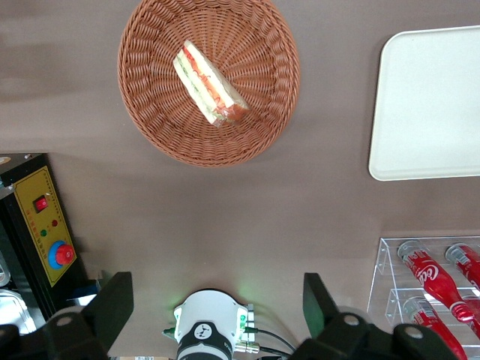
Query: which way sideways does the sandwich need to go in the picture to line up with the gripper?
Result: Right.
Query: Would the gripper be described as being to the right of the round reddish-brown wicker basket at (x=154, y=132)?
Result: Yes.
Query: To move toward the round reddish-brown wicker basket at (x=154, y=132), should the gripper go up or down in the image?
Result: Up.
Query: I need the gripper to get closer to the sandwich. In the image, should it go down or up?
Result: Up.
